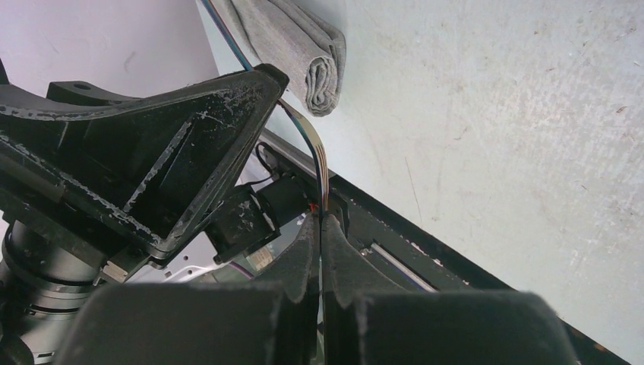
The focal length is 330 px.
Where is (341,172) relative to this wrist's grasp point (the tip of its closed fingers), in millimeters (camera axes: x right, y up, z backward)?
(21, 29, -240)

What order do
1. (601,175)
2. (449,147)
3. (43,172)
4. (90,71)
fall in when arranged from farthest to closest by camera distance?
(90,71) → (449,147) → (601,175) → (43,172)

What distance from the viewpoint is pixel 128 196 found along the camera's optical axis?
0.445 feet

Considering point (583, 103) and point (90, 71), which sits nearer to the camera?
point (583, 103)

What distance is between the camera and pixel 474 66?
19.6 centimetres

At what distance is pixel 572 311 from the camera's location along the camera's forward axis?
8.80 inches

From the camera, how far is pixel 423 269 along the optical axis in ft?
1.14

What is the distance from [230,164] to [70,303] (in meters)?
0.12

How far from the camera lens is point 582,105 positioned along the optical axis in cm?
16.1

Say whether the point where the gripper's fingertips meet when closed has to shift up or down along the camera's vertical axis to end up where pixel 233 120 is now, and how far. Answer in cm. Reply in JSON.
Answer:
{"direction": "up", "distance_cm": 4.2}

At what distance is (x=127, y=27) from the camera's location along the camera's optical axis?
20.81 inches

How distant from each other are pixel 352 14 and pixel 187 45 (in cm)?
45.3

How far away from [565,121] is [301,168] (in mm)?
341

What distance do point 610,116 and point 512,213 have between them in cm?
8.8

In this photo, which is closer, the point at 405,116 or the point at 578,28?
the point at 578,28

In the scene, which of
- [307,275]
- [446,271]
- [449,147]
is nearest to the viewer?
[307,275]

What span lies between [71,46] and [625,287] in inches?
27.37

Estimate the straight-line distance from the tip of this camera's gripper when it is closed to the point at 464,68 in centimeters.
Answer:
13.5

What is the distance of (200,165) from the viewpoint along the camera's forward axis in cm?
13.7

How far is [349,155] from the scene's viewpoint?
356mm

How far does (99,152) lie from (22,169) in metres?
0.03

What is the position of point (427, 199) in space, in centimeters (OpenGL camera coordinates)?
(9.1, -1.5, -28.9)

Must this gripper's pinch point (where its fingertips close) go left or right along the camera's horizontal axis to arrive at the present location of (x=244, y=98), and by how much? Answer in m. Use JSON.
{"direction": "left", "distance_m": 0.031}

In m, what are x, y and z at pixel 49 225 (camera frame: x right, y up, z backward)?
(-0.108, -0.017, -0.127)

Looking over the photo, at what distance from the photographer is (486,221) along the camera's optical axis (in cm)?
24.8

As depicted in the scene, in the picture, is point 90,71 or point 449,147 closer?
point 449,147

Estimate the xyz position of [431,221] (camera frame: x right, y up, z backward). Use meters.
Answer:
(0.098, -0.036, -0.300)
